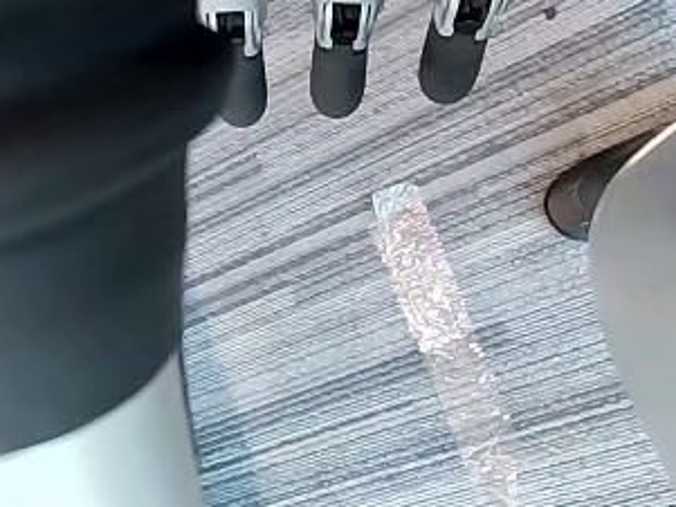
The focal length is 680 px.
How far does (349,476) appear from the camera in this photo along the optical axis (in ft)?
2.143

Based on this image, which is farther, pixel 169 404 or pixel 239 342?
pixel 239 342

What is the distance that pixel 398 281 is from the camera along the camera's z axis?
2.029 ft

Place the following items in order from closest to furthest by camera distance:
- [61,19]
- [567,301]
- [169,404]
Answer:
1. [61,19]
2. [169,404]
3. [567,301]

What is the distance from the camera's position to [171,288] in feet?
0.233

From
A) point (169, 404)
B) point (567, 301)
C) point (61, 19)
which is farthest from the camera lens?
point (567, 301)

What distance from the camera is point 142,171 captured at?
60 millimetres

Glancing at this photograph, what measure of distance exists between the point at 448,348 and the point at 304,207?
0.180 metres

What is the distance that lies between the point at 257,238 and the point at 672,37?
393mm

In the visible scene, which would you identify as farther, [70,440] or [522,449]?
[522,449]

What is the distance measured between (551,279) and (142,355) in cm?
54.1

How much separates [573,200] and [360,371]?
241mm

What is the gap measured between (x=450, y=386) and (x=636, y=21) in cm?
33.5

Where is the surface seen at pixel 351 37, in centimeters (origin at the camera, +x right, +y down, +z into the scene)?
(0.4, -5.6, 17.0)

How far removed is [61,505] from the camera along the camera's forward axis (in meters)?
0.068

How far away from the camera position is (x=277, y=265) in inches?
25.88

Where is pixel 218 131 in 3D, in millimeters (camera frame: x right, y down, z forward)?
(-119, -123, 666)

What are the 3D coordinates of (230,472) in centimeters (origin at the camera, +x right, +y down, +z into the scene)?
(-10.7, 21.3, 69.5)

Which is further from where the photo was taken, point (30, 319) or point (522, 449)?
point (522, 449)

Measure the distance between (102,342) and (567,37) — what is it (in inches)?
21.86

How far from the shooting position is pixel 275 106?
64.4 cm

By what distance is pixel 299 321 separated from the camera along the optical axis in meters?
0.655

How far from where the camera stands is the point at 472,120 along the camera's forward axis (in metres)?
0.580
